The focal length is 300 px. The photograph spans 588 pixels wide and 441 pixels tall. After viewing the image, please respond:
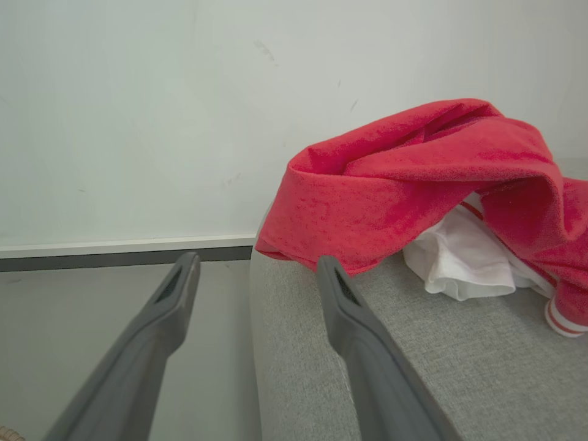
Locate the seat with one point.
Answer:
(421, 368)

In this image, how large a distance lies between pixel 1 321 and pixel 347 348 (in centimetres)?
70.6

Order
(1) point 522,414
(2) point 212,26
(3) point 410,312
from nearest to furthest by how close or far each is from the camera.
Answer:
1. (1) point 522,414
2. (3) point 410,312
3. (2) point 212,26

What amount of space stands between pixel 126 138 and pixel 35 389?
0.433 meters

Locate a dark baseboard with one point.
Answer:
(55, 260)

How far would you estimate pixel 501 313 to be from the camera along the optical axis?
6.67 inches

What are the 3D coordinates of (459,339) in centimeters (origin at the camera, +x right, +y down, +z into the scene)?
(8.7, 6.3, 16.0)

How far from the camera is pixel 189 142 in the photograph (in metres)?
0.529

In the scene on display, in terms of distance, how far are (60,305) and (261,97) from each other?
1.801ft

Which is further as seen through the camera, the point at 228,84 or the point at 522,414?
the point at 228,84

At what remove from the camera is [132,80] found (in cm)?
45.8

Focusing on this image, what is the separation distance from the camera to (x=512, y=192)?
15.9 cm

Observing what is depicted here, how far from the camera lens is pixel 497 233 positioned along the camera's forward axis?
6.68 inches

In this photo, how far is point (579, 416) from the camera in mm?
125

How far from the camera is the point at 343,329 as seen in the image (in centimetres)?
8.0

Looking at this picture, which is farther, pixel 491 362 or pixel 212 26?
pixel 212 26

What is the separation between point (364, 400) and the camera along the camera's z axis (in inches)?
2.62

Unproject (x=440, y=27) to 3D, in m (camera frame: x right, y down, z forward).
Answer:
(0.231, -0.307, 0.514)

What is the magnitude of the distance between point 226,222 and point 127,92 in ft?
0.974
